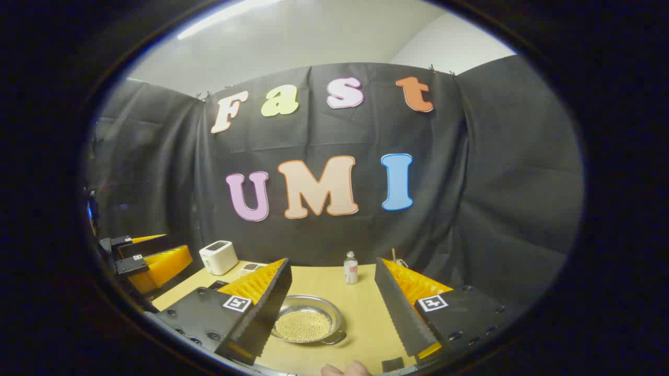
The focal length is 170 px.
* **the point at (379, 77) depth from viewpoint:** 73 centimetres.
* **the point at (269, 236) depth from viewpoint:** 86 centimetres.
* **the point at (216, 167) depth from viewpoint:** 85 centimetres.
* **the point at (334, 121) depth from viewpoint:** 78 centimetres.
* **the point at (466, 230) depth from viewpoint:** 71 centimetres.
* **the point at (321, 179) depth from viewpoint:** 82 centimetres.
